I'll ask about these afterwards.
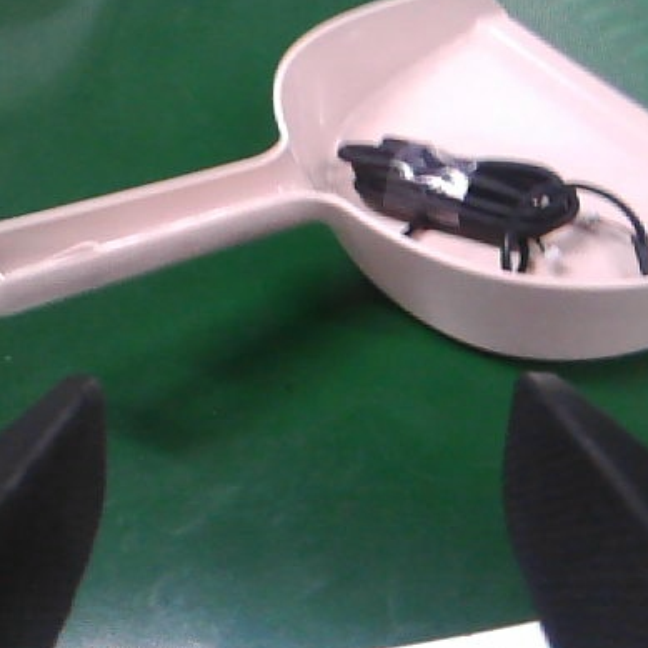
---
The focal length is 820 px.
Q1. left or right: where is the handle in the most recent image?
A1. Left

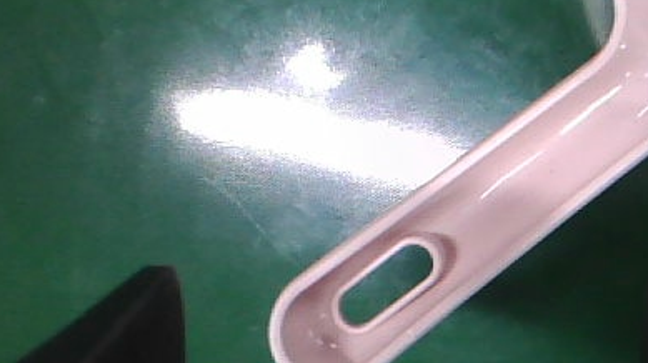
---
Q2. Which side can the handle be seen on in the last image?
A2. Right

